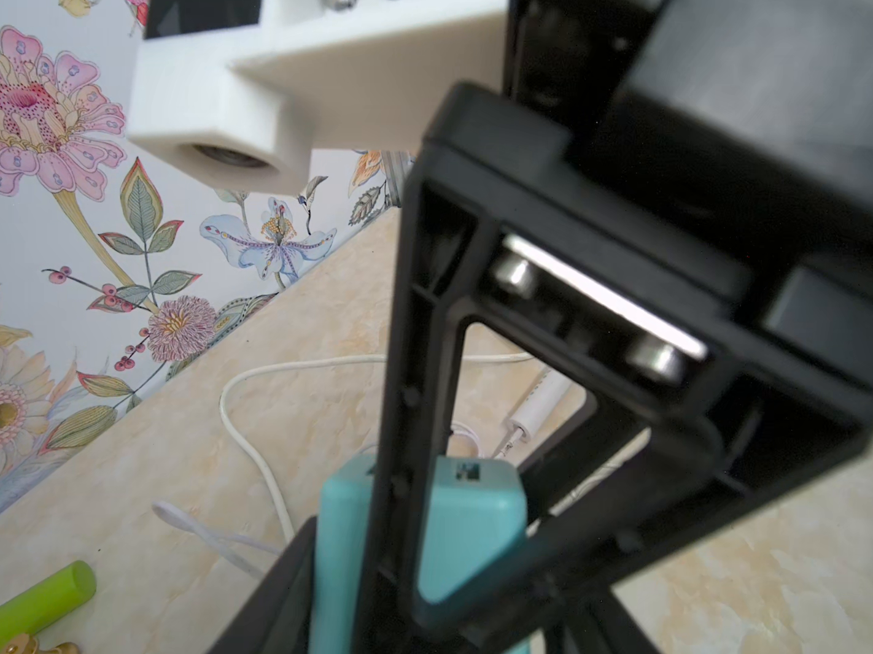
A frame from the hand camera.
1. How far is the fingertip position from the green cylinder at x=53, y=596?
14.9 inches
